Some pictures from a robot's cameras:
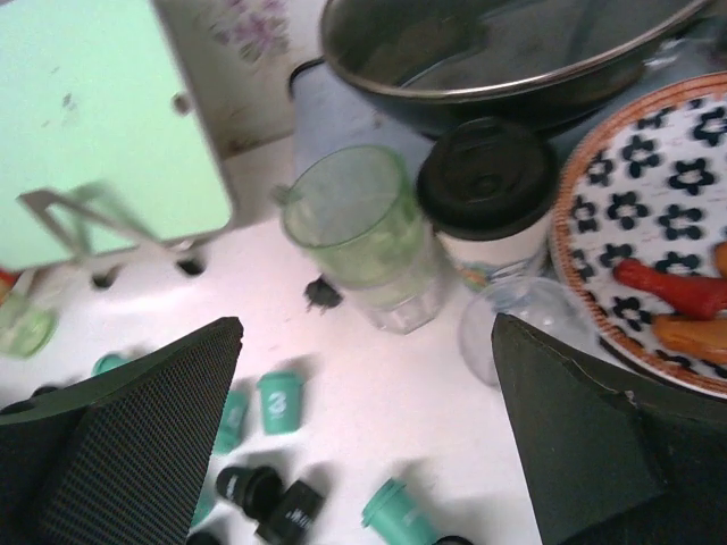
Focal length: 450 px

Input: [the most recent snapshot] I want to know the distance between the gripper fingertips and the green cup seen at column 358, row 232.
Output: Around 5.1 inches
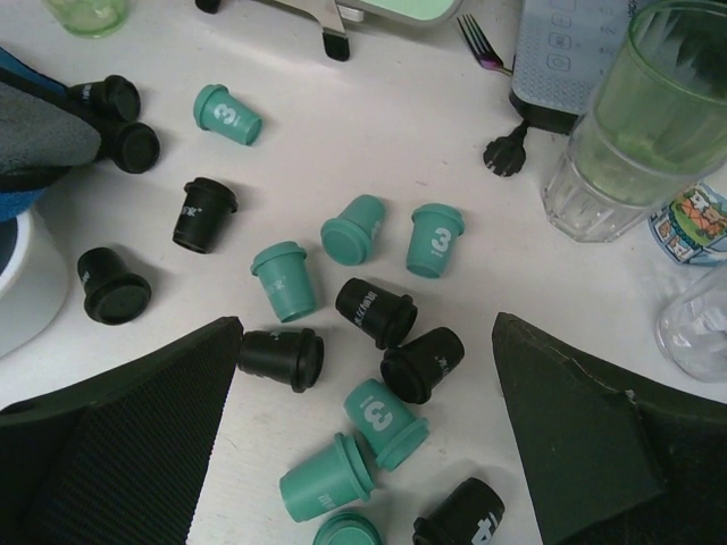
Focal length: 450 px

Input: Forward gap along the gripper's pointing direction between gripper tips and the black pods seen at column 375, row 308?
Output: Around 2.7 inches
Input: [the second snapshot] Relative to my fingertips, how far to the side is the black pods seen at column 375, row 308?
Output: Right by 0.4 inches
